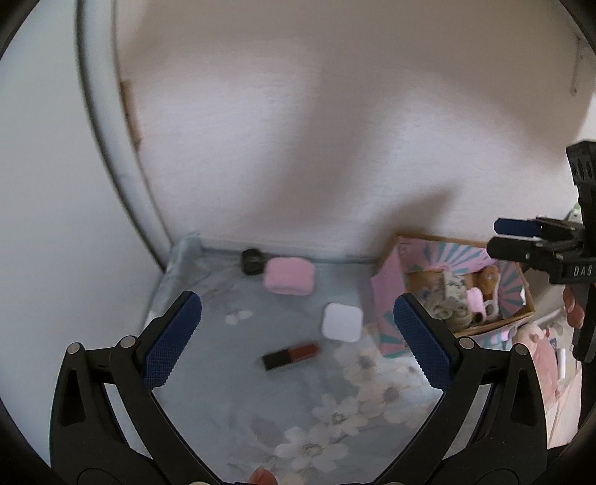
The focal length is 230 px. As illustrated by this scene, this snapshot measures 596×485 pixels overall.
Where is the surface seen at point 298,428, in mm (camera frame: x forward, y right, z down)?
(242, 3, 255)

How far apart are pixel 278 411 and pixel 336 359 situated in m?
0.116

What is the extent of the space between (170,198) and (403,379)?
46.2cm

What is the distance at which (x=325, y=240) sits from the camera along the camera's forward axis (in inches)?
16.31

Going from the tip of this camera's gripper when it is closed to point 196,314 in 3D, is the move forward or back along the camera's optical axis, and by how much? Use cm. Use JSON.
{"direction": "back", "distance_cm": 2.8}

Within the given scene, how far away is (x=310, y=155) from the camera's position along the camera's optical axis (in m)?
0.293

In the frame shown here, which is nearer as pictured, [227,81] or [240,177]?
[227,81]

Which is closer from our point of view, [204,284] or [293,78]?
[293,78]

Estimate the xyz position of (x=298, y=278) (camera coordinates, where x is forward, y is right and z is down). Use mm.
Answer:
(385, 2, 58)

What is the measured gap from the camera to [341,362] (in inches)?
12.10

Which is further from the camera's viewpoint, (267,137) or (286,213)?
(286,213)

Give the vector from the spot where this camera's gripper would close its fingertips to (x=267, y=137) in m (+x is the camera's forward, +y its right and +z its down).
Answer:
(0.134, -0.037, -0.169)

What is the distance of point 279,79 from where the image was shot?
209 mm

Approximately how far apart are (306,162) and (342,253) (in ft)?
0.648

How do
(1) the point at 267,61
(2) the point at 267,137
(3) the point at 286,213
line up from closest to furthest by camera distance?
1. (1) the point at 267,61
2. (2) the point at 267,137
3. (3) the point at 286,213

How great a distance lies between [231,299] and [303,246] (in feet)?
0.527

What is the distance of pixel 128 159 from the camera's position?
0.234 meters

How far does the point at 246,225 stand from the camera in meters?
0.371

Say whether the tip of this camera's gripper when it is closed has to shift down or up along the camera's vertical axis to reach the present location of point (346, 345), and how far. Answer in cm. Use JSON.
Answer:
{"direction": "down", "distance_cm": 12.2}

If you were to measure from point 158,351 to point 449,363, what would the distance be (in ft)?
0.335

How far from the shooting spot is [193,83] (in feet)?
0.628

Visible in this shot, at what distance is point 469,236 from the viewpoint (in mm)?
440

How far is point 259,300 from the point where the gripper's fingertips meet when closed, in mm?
248

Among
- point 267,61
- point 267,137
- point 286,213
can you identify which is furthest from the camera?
point 286,213

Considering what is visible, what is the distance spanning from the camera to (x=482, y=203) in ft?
1.201

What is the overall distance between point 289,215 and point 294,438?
34.7 centimetres

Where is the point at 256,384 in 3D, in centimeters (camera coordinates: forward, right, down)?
(27.5, -5.7, 19.6)
